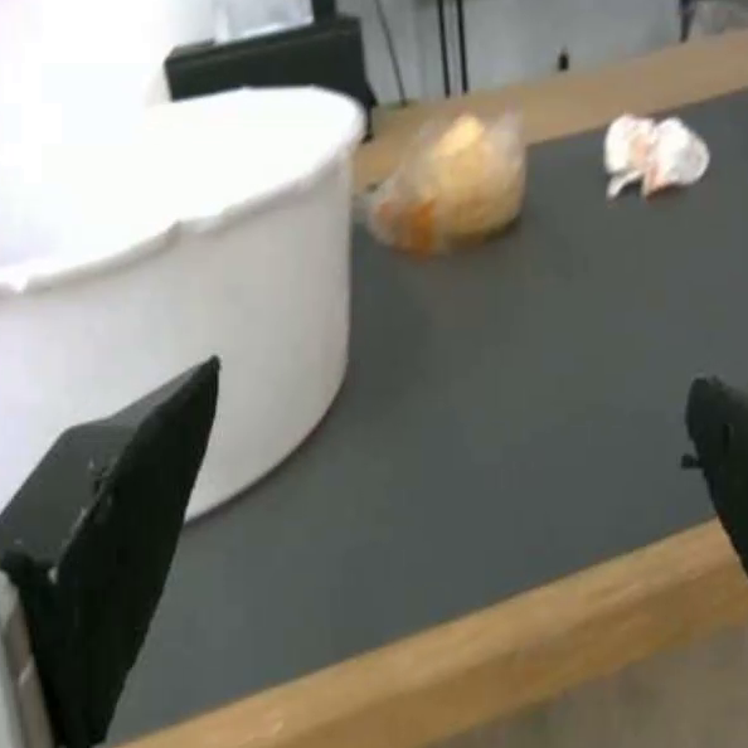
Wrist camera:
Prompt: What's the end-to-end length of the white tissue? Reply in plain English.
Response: The real-world length of the white tissue comes to approximately 0.070 metres.

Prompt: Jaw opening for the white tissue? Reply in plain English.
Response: The white tissue has a width of 0.047 metres.

